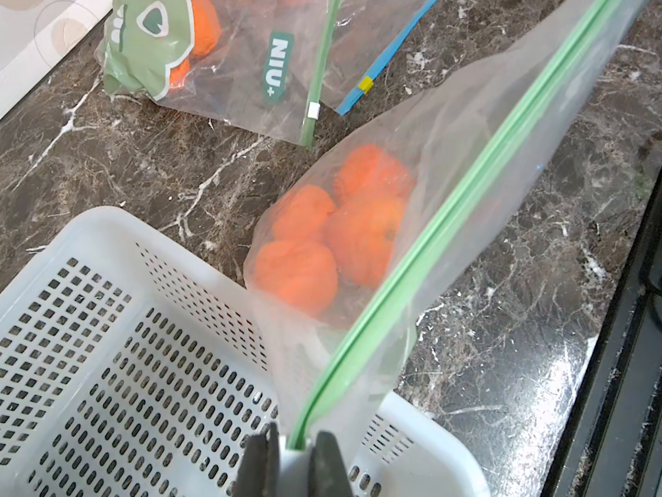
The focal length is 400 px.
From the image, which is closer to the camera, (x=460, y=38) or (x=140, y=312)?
(x=140, y=312)

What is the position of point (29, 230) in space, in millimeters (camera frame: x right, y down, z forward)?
(-347, -19, 420)

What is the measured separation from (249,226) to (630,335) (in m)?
0.349

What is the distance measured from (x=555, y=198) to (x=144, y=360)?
0.418 m

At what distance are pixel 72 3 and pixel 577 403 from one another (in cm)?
76.6

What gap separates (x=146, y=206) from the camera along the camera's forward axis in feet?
1.396

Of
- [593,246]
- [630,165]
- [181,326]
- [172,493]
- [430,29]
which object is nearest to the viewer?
[172,493]

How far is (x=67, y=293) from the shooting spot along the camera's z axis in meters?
0.313

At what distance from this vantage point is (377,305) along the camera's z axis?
9.9cm

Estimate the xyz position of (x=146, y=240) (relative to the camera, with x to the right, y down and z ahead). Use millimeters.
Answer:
(-144, -6, 295)

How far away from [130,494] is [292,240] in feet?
0.779

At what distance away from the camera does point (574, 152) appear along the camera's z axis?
42.8 cm

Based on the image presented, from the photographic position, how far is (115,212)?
301 mm

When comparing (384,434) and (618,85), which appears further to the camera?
(618,85)

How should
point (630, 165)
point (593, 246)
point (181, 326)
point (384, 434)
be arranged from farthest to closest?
point (630, 165)
point (593, 246)
point (181, 326)
point (384, 434)

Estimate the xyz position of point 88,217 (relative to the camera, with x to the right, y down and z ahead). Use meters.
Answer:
(-0.196, -0.024, 0.301)

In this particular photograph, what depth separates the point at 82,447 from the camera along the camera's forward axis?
33.3cm

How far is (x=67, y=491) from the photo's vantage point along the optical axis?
321 millimetres

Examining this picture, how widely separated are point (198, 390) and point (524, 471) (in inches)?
10.51

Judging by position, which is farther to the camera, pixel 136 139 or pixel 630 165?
pixel 136 139

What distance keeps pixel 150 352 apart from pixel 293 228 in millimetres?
180

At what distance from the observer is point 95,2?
564 mm

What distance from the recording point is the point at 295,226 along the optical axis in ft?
1.035
